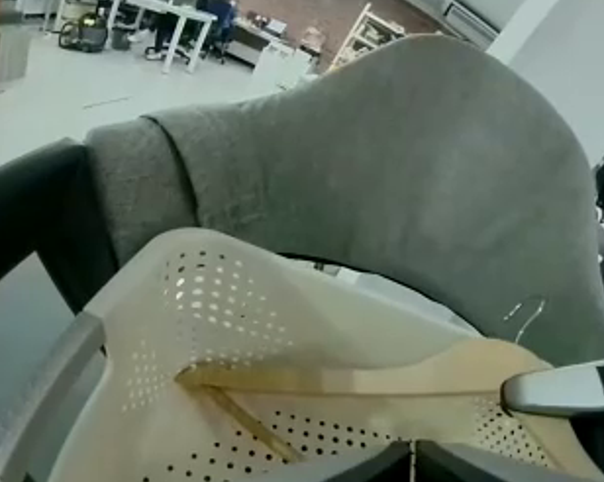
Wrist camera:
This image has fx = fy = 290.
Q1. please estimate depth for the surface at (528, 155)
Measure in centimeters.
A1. 25.4 cm

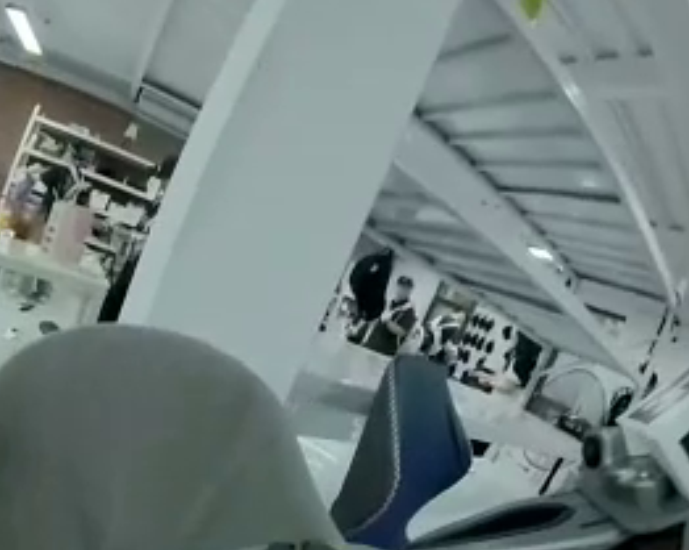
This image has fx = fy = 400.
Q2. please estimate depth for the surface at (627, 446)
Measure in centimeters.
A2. 16.1 cm

